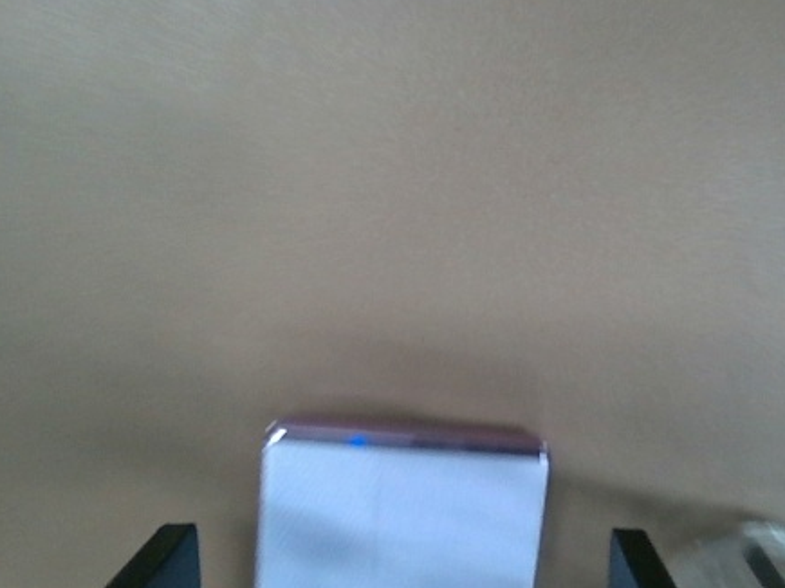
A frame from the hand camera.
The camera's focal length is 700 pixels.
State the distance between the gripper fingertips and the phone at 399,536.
0.019 metres
